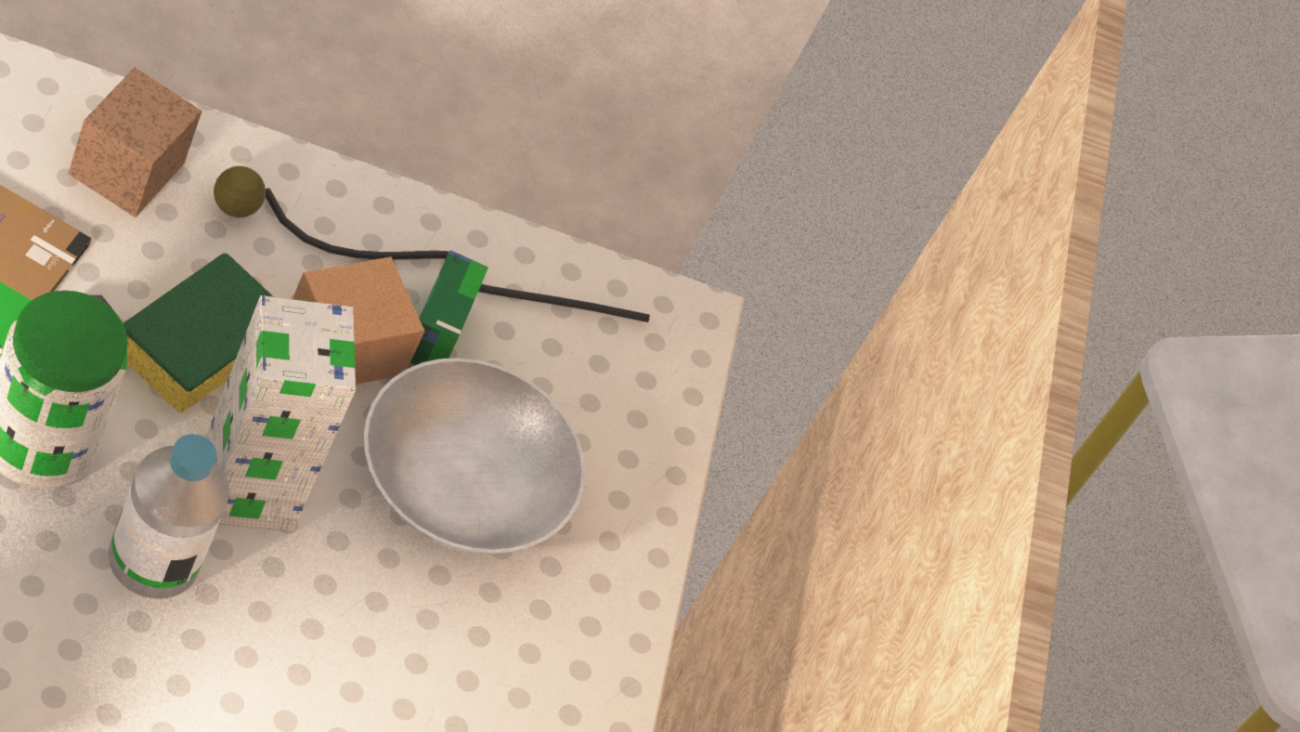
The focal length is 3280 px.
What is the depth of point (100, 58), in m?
3.029
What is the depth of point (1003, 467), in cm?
213.3
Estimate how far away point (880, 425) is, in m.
2.520
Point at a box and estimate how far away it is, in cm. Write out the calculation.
Pixel: (448, 307)
Endpoints: (424, 361), (468, 259)
Size in pixels = √((468 - 424)² + (361 - 259)²) = 111 px
Real size ≈ 8.7 cm
Depth = focal length × real size / size in pixels = 3280 × 8.7 / 111 = 257.1 cm
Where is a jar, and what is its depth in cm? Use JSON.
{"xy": [58, 387], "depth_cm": 223.8}
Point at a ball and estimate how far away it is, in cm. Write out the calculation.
Pixel: (240, 191)
Endpoints: (214, 191), (265, 191)
Size in pixels = 265 - 214 = 51 px
Real size ≈ 3.9 cm
Depth = focal length × real size / size in pixels = 3280 × 3.9 / 51 = 250.8 cm
